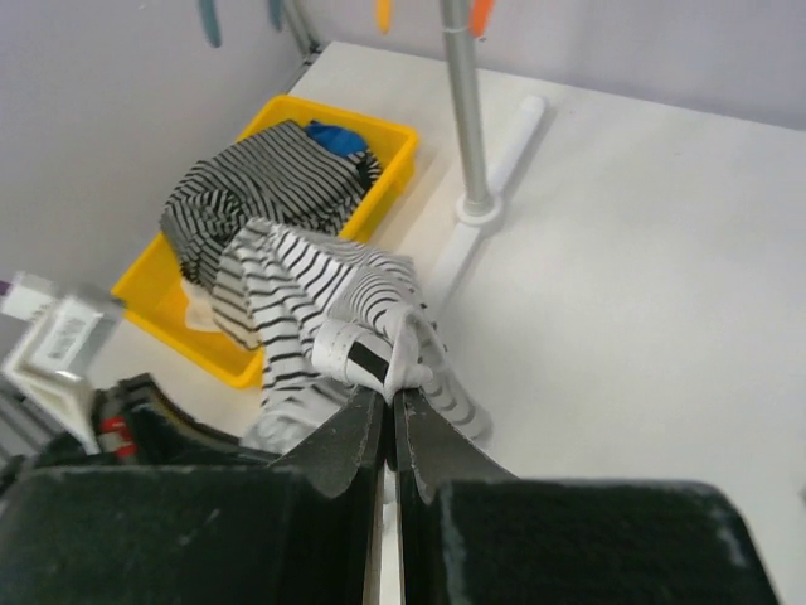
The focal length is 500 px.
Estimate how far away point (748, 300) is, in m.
0.483
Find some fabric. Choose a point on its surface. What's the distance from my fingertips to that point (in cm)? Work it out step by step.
Where the fingertips would meet: at (390, 373), depth ~ 14.9 cm
Fabric: at (275, 175), depth ~ 62.8 cm
Ahead = object depth - fingertip depth = 62.8 - 14.9 = 47.9 cm
Right of the fingertips ~ -15.9 cm
Down from the fingertips ~ -18.7 cm
Straight-line distance = sqrt(ahead**2 + right**2 + down**2) = sqrt(47.9**2 + (-15.9)**2 + (-18.7)**2) = 53.8 cm
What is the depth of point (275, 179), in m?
0.624
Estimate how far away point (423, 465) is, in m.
0.076
